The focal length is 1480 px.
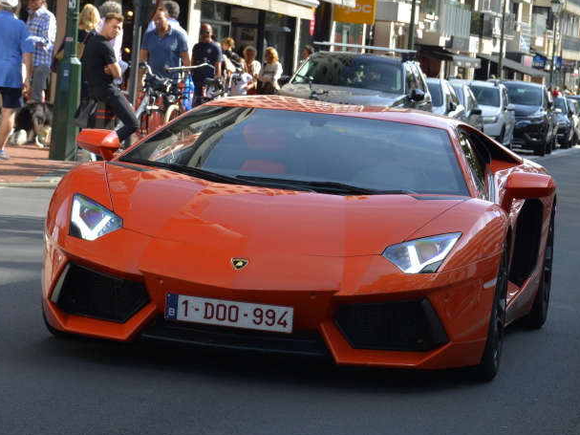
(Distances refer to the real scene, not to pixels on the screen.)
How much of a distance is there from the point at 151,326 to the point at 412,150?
1.85 metres

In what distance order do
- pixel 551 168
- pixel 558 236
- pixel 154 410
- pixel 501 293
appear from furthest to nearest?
pixel 551 168 > pixel 558 236 > pixel 501 293 > pixel 154 410

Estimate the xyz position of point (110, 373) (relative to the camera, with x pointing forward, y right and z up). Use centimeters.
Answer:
(657, -78, -68)

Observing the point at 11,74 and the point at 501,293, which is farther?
the point at 11,74

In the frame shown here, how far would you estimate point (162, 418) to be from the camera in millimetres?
5841

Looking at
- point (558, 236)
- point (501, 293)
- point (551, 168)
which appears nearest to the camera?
point (501, 293)

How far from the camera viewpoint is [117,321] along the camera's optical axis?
656 cm

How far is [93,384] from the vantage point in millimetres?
6335

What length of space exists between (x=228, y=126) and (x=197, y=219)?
1.26 m

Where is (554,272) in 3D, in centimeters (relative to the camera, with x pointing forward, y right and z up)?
(1193, 215, -45)

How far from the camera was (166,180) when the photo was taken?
706 centimetres

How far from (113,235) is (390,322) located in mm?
1272

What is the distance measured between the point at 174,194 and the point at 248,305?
2.68 ft

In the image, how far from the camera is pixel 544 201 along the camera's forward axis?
872 centimetres

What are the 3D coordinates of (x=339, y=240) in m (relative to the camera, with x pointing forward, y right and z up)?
(6.52, 0.22, -0.10)

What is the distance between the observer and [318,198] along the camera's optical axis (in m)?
6.89

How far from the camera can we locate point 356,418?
6.07m

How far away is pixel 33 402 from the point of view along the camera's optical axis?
595 cm

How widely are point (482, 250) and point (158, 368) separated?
61.5 inches

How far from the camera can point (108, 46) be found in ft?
53.5

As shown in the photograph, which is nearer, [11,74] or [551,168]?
[11,74]

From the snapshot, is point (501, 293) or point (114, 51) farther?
point (114, 51)

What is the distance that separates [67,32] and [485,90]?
18.7m
